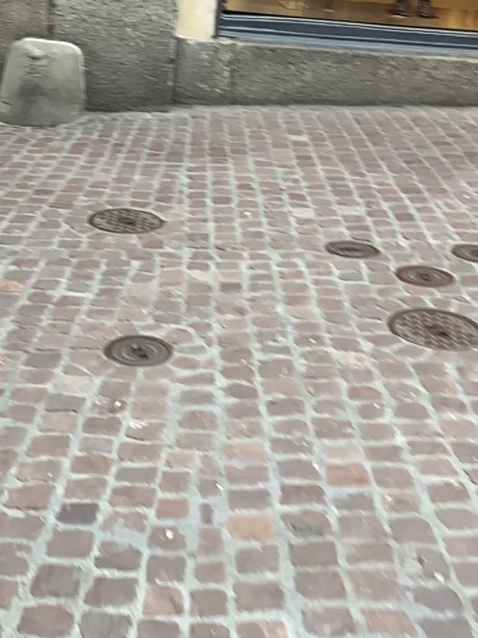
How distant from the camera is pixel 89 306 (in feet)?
11.6

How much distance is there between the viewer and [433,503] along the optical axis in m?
2.57

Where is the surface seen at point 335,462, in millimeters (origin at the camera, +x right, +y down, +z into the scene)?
(228, 339, 2722)

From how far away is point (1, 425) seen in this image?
9.19ft

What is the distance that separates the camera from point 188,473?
8.68 feet

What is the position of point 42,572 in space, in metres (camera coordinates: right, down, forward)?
(-0.39, 0.49, 2.27)

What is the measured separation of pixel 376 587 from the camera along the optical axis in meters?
2.28

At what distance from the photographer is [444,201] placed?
462 cm

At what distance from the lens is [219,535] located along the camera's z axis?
2.42 m

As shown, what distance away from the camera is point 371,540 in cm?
243

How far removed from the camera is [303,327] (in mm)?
3470
